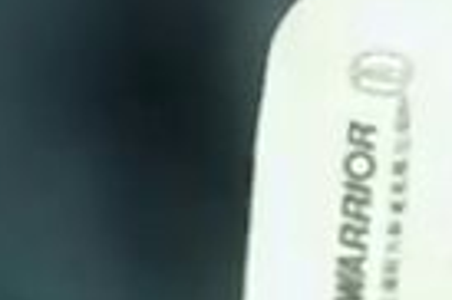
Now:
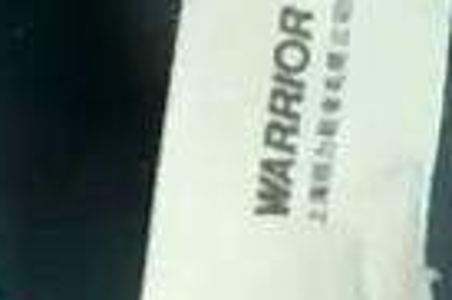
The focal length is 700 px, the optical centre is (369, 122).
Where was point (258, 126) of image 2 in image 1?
[333, 228]
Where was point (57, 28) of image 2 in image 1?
[158, 105]
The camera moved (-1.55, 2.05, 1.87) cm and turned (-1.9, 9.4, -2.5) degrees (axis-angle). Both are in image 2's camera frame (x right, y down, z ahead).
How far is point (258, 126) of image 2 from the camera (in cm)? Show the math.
In image 1: (333, 228)
Lens distortion: small
With the camera's turn undone = (333, 228) rotated by (1.9, -9.4, 2.5) degrees = (212, 202)
Disparity in y = 202 - 126 = 76 px
Pixels from centre = 202 - 122 = 80 px
Depth = (focal length * move down - pixels from centre * move ahead) / disparity = (700 * 2.05 - 80 * 1.87) / 76 = (1435 - 149.6) / 76 = 1285.4 / 76 = 16.9 cm
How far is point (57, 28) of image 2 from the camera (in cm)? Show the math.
In image 1: (158, 105)
Lens distortion: too large to triangulate
Depth ~ 32.4 cm
